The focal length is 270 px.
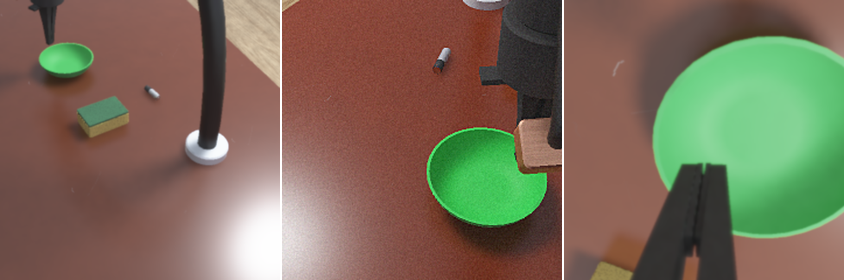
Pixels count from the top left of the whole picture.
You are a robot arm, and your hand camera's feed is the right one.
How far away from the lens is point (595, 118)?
210 millimetres

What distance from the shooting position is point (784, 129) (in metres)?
0.190

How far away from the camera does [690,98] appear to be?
0.575ft

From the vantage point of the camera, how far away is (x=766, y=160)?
20.3cm

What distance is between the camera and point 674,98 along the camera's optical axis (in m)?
0.162

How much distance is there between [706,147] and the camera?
0.202 metres

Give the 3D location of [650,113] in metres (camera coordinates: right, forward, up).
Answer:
(-0.039, 0.202, 0.019)

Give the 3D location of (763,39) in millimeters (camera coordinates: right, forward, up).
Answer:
(30, 133, 51)

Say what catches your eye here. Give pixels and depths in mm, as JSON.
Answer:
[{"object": "bowl", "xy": [774, 131], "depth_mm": 192}]

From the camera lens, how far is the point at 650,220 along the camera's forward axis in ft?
0.827

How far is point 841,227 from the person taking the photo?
23.0cm
